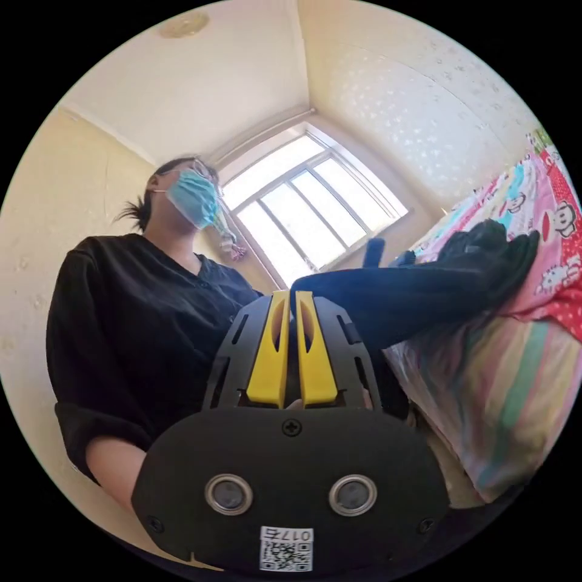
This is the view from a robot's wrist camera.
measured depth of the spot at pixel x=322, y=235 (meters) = 1.90
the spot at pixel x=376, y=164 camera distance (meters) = 1.59
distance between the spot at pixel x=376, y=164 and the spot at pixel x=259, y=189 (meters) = 1.57
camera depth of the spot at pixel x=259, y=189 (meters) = 2.01
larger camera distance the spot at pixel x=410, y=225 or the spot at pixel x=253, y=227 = spot at pixel x=253, y=227
